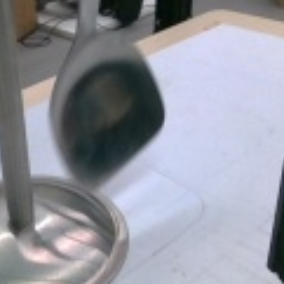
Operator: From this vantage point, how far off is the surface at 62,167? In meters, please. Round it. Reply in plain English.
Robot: Around 0.44 metres.
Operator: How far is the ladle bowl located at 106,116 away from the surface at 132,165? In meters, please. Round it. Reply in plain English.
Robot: Close to 0.17 metres.
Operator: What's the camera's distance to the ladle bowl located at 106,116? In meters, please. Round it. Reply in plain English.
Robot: Roughly 0.28 metres.
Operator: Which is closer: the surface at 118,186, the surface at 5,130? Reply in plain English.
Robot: The surface at 5,130 is closest.
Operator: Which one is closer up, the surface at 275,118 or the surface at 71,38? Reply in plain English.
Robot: The surface at 275,118, I think.
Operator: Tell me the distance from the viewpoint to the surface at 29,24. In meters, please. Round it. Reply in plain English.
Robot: The camera is 2.45 metres from the surface at 29,24.
